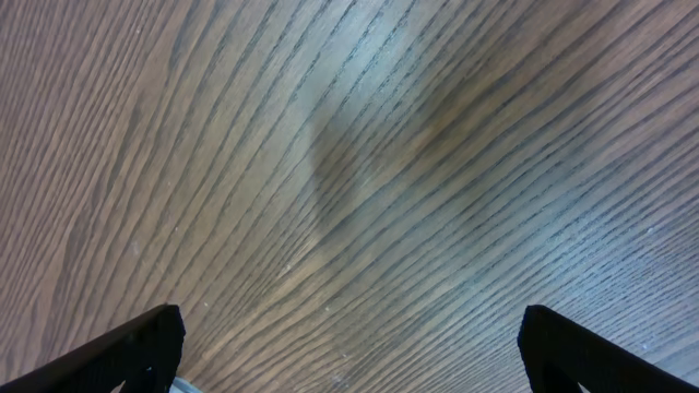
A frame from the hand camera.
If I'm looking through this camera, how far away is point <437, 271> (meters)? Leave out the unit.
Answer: 0.19
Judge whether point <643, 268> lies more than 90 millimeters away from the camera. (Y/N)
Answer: Y
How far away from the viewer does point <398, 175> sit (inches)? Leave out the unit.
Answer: 7
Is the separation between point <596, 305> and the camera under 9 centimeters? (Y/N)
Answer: N
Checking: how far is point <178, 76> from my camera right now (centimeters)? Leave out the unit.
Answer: 18
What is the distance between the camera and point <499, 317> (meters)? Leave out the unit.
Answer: 0.19
